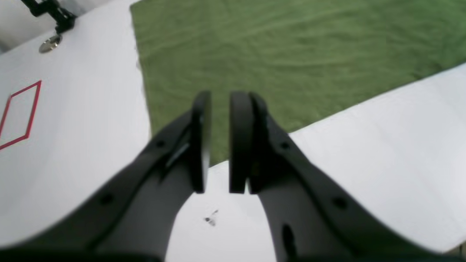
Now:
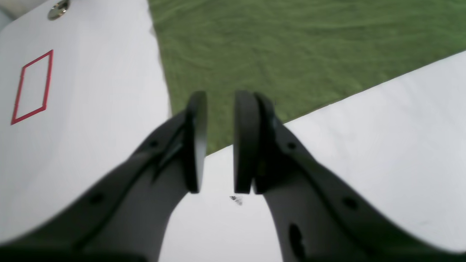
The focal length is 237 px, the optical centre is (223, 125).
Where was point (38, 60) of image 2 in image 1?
[26, 90]
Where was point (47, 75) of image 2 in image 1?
[33, 104]
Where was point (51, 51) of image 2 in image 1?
[39, 81]
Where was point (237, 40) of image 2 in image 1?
[215, 74]
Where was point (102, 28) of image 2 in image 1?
[91, 62]
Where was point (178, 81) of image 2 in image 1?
[160, 111]
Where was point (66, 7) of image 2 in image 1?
[58, 41]
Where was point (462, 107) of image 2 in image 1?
[403, 133]
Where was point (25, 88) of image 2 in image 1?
[11, 116]
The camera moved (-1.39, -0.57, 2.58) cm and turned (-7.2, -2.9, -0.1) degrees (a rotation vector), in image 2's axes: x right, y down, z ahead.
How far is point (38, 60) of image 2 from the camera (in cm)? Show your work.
Match in image 1: (26, 90)
Lens distortion: small
With the camera's turn undone = (26, 90) rotated by (7.2, 2.9, 0.1) degrees = (41, 61)
Parallax in x = 41 − 38 = 3 px, too small to triangulate
Depth by eye ≈ 51.2 cm
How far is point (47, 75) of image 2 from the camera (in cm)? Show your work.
Match in image 1: (33, 104)
Lens distortion: small
With the camera's turn undone = (33, 104) rotated by (7.2, 2.9, 0.1) degrees = (49, 75)
Parallax in x = 49 − 47 = 2 px, too small to triangulate
Depth by eye ≈ 47.6 cm
